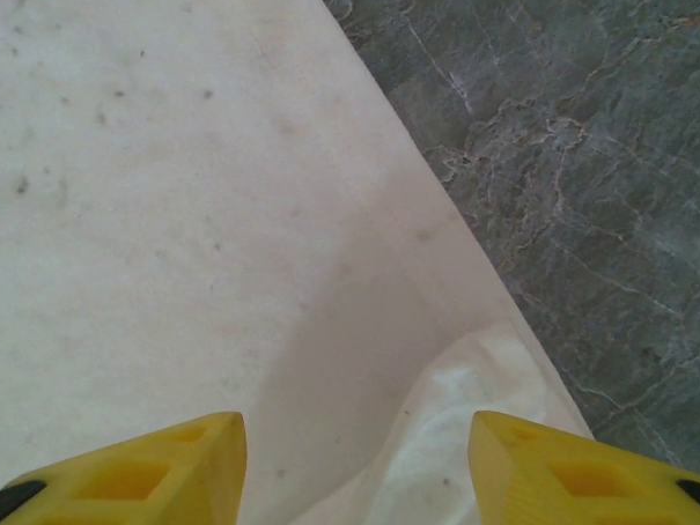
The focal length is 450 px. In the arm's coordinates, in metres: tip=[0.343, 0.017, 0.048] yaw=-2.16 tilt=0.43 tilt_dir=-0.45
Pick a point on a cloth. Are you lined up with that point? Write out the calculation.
Cloth: pixel (221, 230)
Spot straight below the gripper: (365, 384)
Offset right in the picture ≈ -0.041 m
Offset up in the picture ≈ 0.043 m
Picture right, in the arm's axes = (cos(yaw), sin(yaw)) = (cos(-2.16), sin(-2.16)) = (-0.556, -0.831)
Picture up, in the arm's axes = (-sin(yaw), cos(yaw)) = (0.831, -0.556)
Move = offset right × picture right + offset up × picture up = -0.041 × (-0.556, -0.831) + 0.043 × (0.831, -0.556) = (0.059, 0.010) m
New position = tip + move = (0.343, 0.017) + (0.059, 0.010) = (0.402, 0.027) m
Length of the move = √(0.059² + 0.010²) = 0.060 m
Lined up (within 0.02 m)? 0.060 ≥ 0.02, so no
